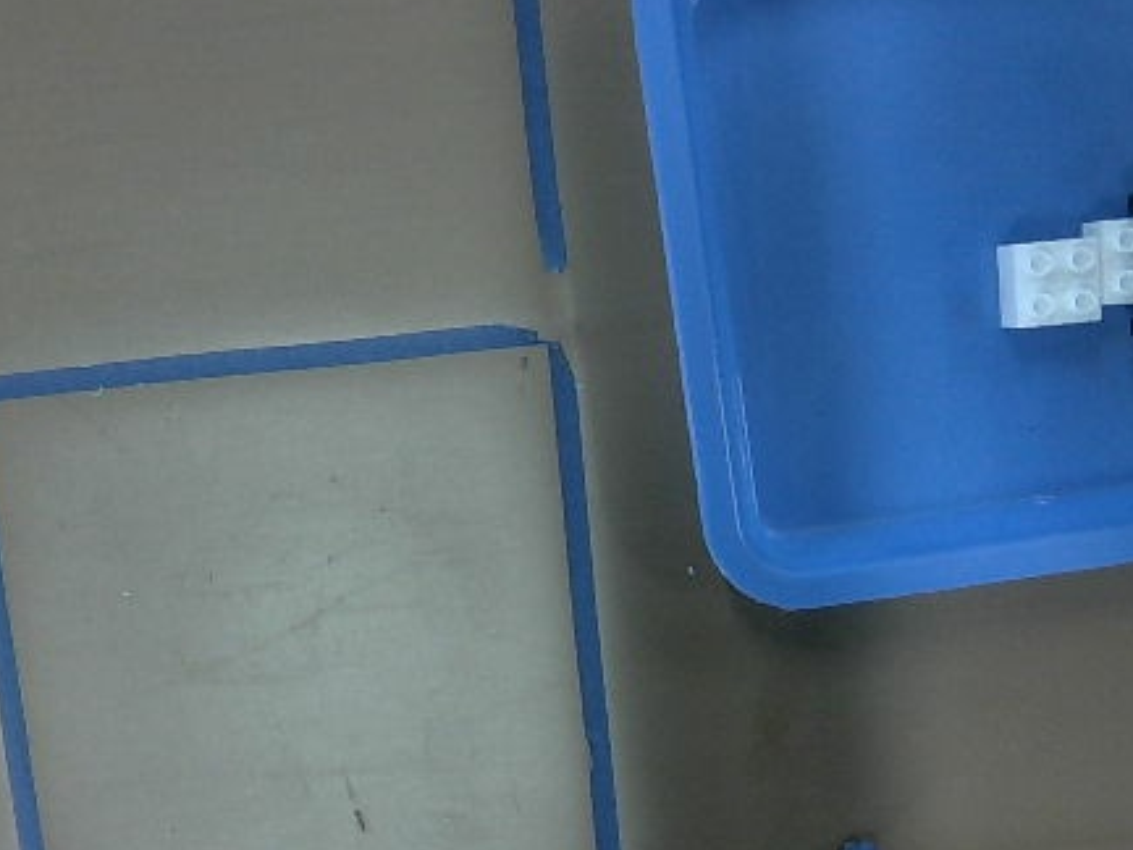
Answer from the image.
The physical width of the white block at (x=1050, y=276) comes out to 37 mm.
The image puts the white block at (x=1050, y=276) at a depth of 462 mm.
